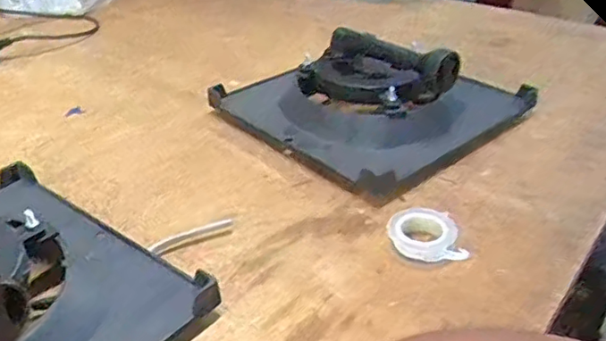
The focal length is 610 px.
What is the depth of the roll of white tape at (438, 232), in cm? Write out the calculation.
Opposite edges: (387, 235), (458, 235)
Actual size ≈ 6.5 cm
Apparent size = 458 - 387 = 71 px
Depth = focal length · actual size / apparent size = 610 · 6.5 / 71 = 55.8 cm
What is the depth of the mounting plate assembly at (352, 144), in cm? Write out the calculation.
Opposite edges: (208, 101), (537, 91)
Actual size ≈ 40.1 cm
Apparent size = √((537 - 208)² + (101 - 91)²) = 329 px
Depth = focal length · actual size / apparent size = 610 · 40.1 / 329 = 74.3 cm
